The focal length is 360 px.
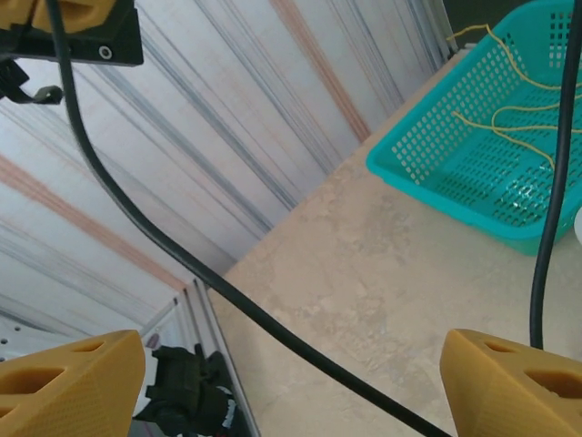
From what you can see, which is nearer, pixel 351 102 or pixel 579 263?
pixel 579 263

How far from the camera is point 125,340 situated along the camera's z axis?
0.086 meters

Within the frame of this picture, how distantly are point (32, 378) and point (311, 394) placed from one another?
446 mm

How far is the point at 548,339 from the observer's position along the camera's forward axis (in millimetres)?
353

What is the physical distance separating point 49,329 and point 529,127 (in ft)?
2.946

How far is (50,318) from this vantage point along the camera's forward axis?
697 mm

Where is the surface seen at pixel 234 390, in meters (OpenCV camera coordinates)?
(-0.082, 0.259, 0.532)

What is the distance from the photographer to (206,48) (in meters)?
0.603

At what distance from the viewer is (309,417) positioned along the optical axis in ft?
1.467

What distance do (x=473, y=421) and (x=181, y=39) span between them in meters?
0.642

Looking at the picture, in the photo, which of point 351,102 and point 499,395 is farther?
point 351,102

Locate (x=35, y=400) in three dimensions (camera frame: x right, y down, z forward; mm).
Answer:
(-43, 31, 61)

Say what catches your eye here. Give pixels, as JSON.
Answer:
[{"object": "yellow cables", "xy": [526, 127]}]

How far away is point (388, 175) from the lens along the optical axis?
1.538 ft

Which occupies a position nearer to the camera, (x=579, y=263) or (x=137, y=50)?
(x=137, y=50)

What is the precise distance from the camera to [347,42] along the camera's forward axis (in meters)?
0.697

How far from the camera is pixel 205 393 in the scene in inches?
18.54

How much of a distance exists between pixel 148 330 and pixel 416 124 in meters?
0.666
